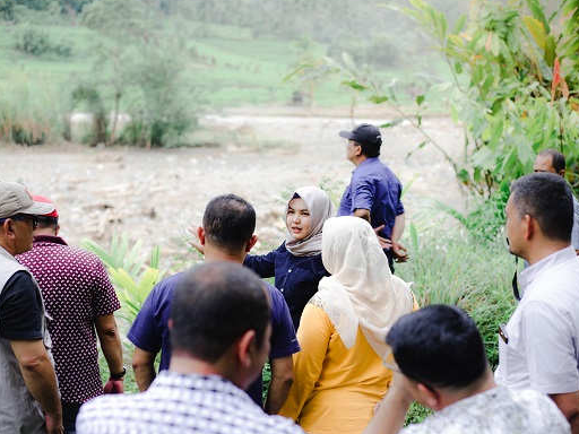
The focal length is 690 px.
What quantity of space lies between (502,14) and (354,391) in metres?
5.43

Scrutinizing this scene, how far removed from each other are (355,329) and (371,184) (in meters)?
2.40

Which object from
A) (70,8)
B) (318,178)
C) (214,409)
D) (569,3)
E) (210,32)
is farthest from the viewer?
(210,32)

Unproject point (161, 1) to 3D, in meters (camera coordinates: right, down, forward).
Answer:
(-3.51, -5.90, 18.84)

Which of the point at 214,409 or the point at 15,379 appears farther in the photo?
the point at 15,379

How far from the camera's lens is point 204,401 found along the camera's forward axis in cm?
148

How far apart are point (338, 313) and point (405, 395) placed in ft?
2.35

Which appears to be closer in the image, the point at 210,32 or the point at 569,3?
the point at 569,3

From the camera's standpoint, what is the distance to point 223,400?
58.8 inches

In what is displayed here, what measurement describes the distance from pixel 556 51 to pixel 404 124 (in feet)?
45.0

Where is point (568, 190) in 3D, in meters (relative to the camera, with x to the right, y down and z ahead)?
(0.98, -0.09, 2.41)

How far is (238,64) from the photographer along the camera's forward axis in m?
26.5

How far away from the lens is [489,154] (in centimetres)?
621

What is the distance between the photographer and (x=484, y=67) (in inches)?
277

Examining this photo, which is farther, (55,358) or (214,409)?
(55,358)

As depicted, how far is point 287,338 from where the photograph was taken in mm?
2553

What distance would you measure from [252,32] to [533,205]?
27788 millimetres

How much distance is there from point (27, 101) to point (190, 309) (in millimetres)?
12972

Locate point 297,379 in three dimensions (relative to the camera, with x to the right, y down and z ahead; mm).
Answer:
(33, 634, 2681)

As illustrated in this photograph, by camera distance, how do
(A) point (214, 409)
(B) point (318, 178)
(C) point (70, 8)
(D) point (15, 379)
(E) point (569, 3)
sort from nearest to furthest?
1. (A) point (214, 409)
2. (D) point (15, 379)
3. (E) point (569, 3)
4. (C) point (70, 8)
5. (B) point (318, 178)

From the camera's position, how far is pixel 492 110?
6535 mm

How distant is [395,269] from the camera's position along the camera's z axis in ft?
17.9

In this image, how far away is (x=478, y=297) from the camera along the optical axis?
519cm
